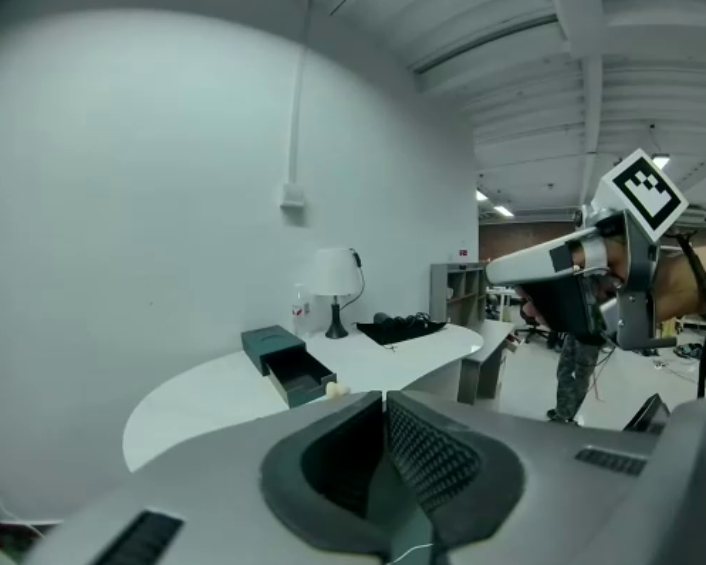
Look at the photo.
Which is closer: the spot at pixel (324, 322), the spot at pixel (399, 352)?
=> the spot at pixel (399, 352)
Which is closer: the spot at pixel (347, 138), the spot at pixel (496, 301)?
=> the spot at pixel (347, 138)
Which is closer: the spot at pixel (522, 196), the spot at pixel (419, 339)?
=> the spot at pixel (419, 339)
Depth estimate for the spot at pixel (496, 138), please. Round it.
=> about 201 cm
